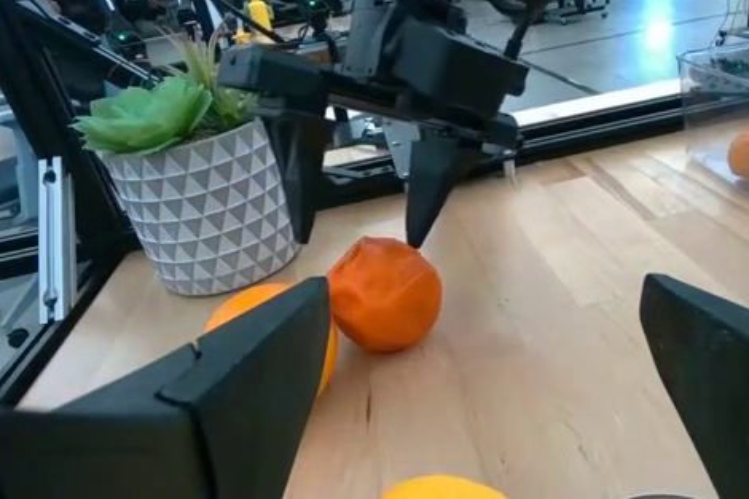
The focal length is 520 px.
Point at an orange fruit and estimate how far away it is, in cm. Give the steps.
Location: (384, 281)
Endpoints: (344, 256), (423, 335)
Size in the image = √((423 − 344)² + (335 − 256)²) = 112 px
Real size ≈ 6.8 cm
Distance from the camera = focal length × real size / size in the image = 520 × 6.8 / 112 = 31.6 cm
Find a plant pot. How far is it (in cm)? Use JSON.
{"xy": [199, 190], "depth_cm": 37.8}
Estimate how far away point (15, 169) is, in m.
1.86
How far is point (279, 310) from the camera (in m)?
0.09
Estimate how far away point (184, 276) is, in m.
0.41
